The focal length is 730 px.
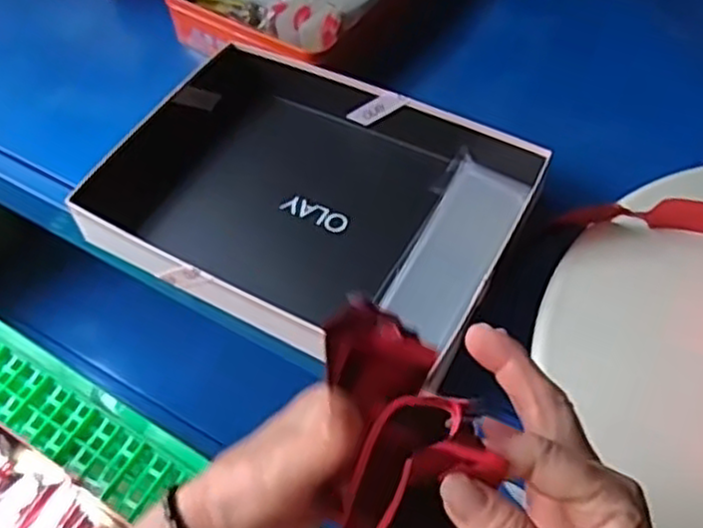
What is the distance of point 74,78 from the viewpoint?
0.856 m

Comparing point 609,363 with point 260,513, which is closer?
point 260,513

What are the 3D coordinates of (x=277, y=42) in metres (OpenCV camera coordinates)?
(-0.067, -0.200, 0.649)

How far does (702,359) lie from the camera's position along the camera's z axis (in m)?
0.475

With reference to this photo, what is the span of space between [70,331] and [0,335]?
44.4 cm

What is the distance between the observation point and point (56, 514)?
2.143ft

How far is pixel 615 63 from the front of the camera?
0.712 metres

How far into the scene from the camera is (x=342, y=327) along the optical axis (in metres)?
0.324

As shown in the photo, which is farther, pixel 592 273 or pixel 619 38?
pixel 619 38

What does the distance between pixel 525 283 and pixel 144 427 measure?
43.8 centimetres

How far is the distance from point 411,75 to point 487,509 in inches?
18.96

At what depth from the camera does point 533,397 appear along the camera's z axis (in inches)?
12.09

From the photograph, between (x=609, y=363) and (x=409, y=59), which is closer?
(x=609, y=363)

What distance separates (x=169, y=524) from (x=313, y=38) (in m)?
0.442

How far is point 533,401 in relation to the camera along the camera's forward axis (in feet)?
1.008

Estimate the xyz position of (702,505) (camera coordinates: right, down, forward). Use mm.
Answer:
(206, 141, 442)

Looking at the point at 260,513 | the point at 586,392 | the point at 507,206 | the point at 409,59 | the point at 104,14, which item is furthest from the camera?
the point at 104,14

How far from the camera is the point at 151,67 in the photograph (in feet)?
2.822

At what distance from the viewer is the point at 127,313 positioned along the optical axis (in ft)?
4.161

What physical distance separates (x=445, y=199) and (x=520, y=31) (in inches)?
9.71

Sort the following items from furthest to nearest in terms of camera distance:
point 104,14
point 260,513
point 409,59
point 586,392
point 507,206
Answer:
point 104,14, point 409,59, point 507,206, point 586,392, point 260,513

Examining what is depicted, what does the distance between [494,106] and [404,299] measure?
0.244 m

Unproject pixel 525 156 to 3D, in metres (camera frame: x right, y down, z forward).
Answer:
(0.141, -0.088, 0.590)
